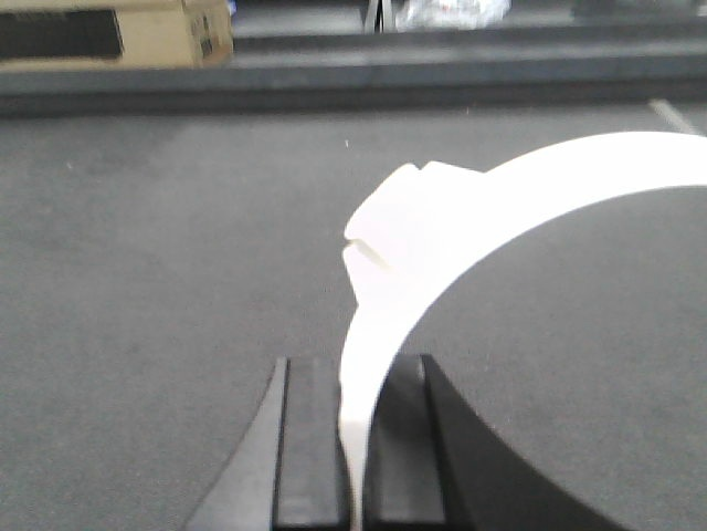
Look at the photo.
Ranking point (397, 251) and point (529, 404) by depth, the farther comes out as point (529, 404).
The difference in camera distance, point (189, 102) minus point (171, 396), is 45 cm.
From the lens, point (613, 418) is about 42 cm away.
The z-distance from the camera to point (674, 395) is 43 cm.
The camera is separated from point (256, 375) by 48 cm.
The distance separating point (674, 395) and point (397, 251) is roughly 43 cm.
